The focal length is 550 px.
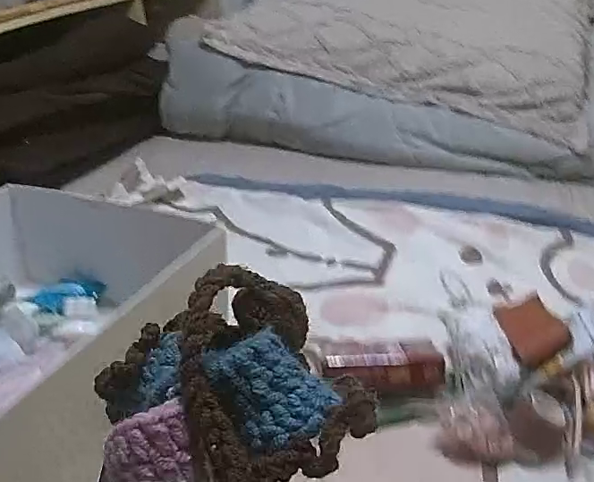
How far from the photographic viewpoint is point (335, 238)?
61.2 cm

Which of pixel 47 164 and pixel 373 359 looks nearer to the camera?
pixel 373 359

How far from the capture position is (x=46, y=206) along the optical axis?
0.506 meters

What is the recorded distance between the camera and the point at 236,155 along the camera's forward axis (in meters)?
0.949

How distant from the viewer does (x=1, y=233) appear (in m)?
0.515

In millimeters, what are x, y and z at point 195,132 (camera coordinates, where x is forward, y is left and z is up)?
(1015, 183, 206)

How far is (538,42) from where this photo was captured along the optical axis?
2.856 ft

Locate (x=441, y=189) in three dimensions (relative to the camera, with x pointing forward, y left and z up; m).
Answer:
(0.791, -0.212, 0.079)

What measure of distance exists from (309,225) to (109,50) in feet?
1.764

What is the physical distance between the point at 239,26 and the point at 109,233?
63.6 centimetres

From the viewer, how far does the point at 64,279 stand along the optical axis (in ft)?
1.758

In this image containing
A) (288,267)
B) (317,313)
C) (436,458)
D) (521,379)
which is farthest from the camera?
(288,267)

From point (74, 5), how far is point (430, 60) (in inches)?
25.27

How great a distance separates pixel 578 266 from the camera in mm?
521

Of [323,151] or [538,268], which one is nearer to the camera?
[538,268]

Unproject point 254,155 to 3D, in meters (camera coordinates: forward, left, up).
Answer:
(0.945, 0.069, 0.148)

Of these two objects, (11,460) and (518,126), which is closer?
(11,460)

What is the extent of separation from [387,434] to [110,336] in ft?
0.645

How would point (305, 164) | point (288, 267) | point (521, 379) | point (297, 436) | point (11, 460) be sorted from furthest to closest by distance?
1. point (305, 164)
2. point (288, 267)
3. point (521, 379)
4. point (11, 460)
5. point (297, 436)

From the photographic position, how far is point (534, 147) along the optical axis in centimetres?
81.2

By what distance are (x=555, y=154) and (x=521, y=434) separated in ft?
1.964

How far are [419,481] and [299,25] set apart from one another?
0.837 m

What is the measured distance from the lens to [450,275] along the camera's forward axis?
0.535 meters
